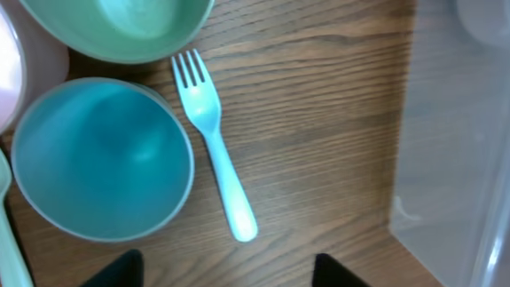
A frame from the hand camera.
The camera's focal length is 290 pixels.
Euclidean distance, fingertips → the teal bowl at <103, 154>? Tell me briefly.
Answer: The fingertips are 13.0 centimetres from the teal bowl at <103, 154>.
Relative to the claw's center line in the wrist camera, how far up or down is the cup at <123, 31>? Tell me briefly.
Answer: Around 6.6 centimetres up, I think.
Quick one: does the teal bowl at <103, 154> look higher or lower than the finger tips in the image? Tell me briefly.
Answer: In the image, the teal bowl at <103, 154> appears higher than the finger tips.
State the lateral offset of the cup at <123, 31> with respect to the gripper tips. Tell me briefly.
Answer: Should be 6.6 centimetres to the left.
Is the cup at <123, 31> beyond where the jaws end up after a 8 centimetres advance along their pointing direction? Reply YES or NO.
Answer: YES
